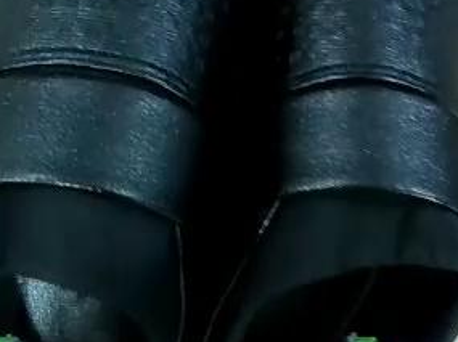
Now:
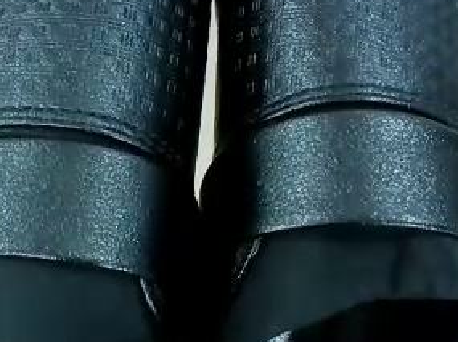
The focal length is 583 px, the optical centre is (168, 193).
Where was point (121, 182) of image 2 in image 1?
moved
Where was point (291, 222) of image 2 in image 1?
moved
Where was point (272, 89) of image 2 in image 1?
moved
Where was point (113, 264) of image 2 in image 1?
moved
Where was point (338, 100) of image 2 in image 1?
moved
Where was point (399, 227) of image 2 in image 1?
moved
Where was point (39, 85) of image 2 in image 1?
moved
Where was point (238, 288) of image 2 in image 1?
on the gripper
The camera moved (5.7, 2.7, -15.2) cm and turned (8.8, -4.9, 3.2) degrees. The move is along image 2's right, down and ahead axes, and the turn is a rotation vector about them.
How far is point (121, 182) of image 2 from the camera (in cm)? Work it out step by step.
Match in image 1: it moved, so can't triangulate
Estimated depth ≈ 10.2 cm
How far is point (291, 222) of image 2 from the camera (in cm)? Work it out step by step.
Match in image 1: it moved, so can't triangulate
Estimated depth ≈ 9.9 cm
